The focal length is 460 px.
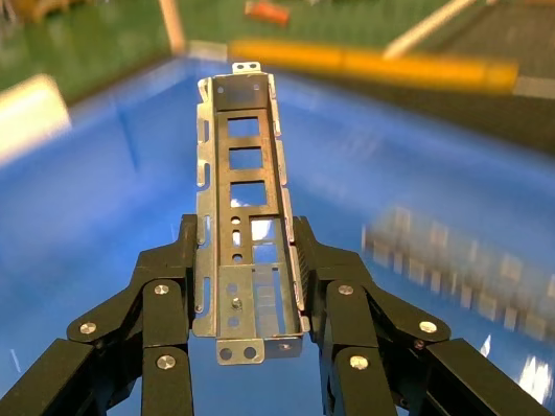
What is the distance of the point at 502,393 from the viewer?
0.09 meters

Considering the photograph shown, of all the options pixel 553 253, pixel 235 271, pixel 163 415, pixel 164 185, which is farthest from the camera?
pixel 164 185

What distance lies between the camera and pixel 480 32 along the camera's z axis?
46.70 inches

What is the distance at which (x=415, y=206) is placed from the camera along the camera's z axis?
0.30 metres

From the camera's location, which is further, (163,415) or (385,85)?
(385,85)

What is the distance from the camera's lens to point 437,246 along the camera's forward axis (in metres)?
0.28

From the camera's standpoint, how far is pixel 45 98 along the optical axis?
0.42m

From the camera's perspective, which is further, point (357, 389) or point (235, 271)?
point (235, 271)

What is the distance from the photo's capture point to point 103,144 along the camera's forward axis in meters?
0.31

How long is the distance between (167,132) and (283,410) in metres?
0.23

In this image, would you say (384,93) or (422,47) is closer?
(384,93)

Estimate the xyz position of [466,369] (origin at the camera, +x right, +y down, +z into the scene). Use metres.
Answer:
(0.039, 0.034, 0.098)

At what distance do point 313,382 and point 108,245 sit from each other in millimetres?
167

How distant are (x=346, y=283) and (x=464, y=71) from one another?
48.1 centimetres

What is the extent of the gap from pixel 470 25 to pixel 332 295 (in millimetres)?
1286

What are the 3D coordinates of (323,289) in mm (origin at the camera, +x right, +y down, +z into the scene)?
(12, 23, 128)

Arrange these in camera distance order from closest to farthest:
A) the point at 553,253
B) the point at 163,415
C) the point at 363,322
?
the point at 163,415
the point at 363,322
the point at 553,253

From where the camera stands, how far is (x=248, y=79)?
0.657 feet

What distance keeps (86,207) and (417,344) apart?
27.0 cm

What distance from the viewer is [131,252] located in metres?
0.30

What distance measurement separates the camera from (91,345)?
0.322ft

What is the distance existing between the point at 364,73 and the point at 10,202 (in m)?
0.43

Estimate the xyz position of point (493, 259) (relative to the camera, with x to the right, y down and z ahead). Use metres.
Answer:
(0.121, 0.030, 0.274)
